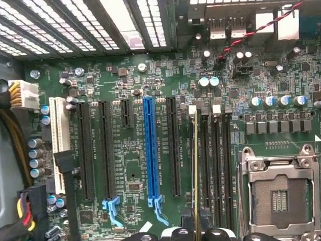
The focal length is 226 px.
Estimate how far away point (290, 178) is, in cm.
20.6
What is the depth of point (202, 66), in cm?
20.7
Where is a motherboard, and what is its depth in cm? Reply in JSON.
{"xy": [132, 86], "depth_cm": 20.9}
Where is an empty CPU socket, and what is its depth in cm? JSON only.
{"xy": [279, 198], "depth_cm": 20.8}
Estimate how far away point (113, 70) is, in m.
0.206
